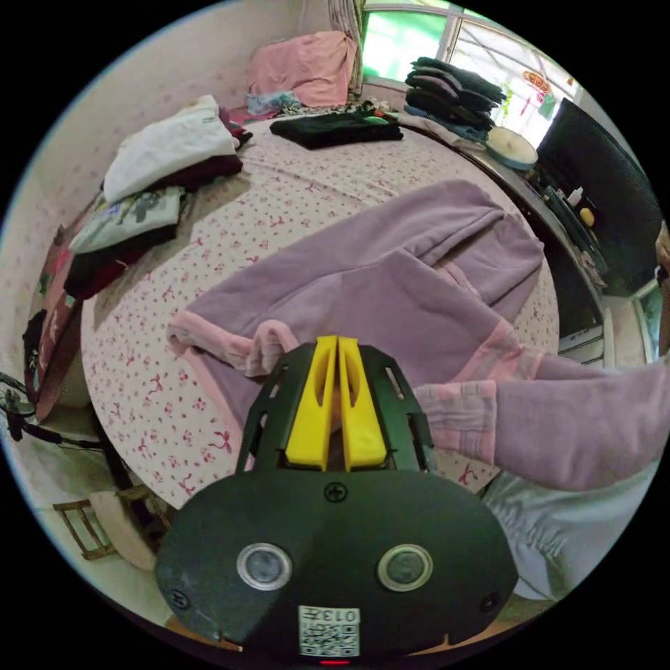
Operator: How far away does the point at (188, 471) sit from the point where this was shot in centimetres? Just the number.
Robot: 16.1
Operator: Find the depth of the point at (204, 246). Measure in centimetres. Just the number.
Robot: 25.4
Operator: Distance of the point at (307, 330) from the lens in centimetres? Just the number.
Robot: 19.7
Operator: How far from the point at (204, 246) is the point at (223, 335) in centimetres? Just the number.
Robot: 19.4
